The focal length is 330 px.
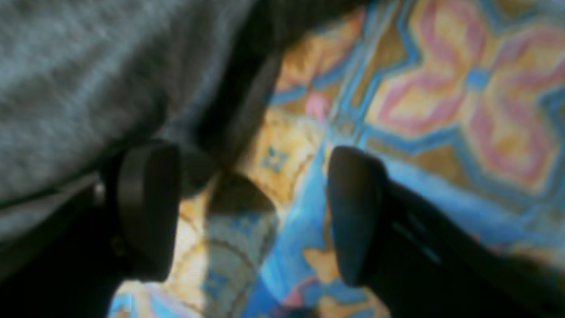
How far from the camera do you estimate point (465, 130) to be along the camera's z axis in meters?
0.132

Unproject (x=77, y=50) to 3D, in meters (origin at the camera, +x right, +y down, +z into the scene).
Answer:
(-0.095, -0.050, 0.148)

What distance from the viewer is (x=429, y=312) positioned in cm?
7.0

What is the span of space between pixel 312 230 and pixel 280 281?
23mm

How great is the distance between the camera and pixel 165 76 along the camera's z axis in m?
0.138

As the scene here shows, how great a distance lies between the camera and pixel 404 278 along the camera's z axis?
0.078 metres

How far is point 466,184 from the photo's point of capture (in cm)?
12.7

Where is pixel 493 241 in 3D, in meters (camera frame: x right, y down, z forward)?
(0.072, 0.029, 0.120)

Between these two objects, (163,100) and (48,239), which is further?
(163,100)

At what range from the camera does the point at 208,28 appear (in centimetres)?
13.6

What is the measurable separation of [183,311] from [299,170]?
0.074 m

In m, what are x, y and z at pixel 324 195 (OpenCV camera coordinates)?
(0.016, 0.015, 0.133)

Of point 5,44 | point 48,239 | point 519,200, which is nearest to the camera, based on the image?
point 48,239

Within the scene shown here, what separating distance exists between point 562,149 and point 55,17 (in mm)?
219

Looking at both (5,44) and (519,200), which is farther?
(5,44)

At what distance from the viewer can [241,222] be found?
5.29 inches

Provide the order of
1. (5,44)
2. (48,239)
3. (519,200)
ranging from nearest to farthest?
(48,239)
(519,200)
(5,44)

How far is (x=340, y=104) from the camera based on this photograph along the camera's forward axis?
143 mm

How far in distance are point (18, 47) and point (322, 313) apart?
7.30 inches

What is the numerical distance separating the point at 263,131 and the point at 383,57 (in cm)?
5.8

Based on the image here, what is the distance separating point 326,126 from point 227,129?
0.043m

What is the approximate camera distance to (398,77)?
0.467 feet

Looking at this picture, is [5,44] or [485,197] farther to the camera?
[5,44]
